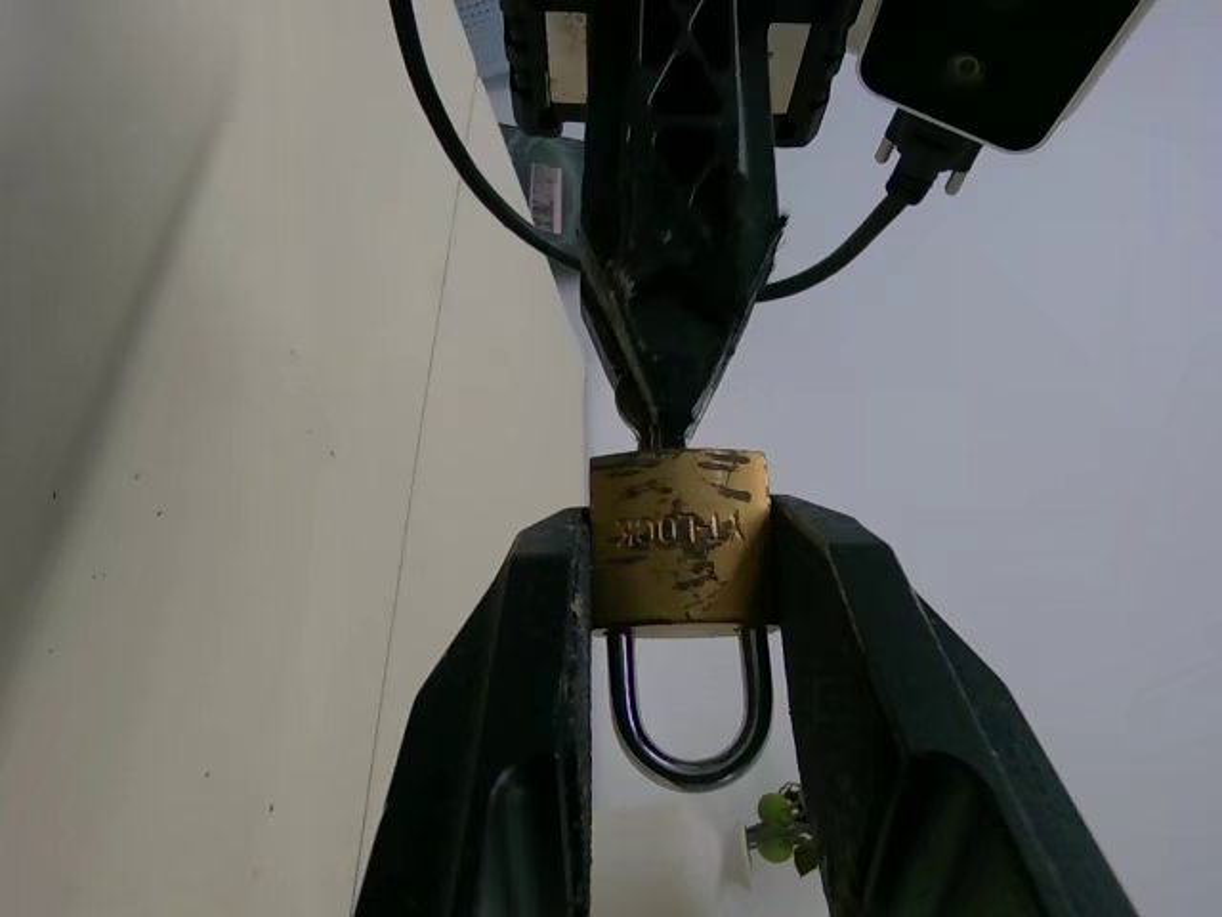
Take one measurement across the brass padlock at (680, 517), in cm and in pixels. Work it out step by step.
Actual span: about 2.2 cm
Edge pixels: (679, 449), (682, 625)
Span in the image = sqrt((682 - 679)^2 + (625 - 449)^2) = 176 px
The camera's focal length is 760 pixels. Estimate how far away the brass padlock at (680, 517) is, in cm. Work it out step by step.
Depth = focal length * actual span / span in the image = 760 * 2.2 / 176 = 9.5 cm
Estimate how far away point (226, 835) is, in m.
0.226
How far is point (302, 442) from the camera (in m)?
0.301
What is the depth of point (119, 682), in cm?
19.8
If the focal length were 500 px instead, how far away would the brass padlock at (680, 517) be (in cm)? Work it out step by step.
Depth = focal length * actual span / span in the image = 500 * 2.2 / 176 = 6.2 cm
